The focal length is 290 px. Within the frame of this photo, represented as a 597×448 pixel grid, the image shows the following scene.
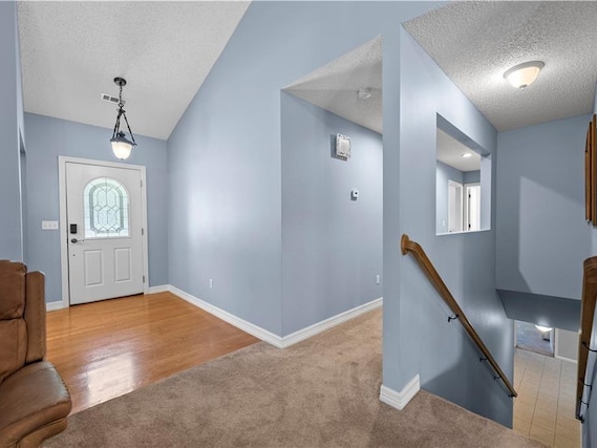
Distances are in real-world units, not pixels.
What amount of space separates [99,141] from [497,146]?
18.1 ft

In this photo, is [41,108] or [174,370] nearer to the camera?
[174,370]

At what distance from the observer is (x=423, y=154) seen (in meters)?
2.08

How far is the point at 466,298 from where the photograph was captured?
285 cm

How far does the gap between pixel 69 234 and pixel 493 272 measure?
18.6 ft

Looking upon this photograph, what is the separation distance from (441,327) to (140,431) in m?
2.21

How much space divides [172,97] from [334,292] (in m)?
3.27

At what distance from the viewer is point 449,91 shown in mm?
2424

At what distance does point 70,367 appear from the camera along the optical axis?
2432 mm

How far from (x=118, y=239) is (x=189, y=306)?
154 centimetres

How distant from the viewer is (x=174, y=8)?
2850 mm

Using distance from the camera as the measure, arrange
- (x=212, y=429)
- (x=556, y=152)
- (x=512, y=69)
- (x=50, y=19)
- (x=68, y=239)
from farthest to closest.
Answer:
(x=68, y=239), (x=556, y=152), (x=50, y=19), (x=512, y=69), (x=212, y=429)

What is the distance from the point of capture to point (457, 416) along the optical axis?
1.68m

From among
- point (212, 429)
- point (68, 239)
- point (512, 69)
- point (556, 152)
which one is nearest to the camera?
point (212, 429)

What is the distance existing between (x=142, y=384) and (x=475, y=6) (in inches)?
128

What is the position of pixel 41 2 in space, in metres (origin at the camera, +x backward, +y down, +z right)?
(-2.64, -1.93, -2.23)

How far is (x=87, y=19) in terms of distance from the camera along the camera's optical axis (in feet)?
9.29

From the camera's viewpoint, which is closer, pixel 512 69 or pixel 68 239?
pixel 512 69

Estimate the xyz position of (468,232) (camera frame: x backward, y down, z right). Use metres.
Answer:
(-2.90, 0.09, 1.76)

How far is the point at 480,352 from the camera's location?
3128 mm

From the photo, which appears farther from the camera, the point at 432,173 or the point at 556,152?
the point at 556,152

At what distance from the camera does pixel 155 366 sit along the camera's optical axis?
7.91 feet

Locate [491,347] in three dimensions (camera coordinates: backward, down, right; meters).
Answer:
(-3.53, 1.56, 2.45)
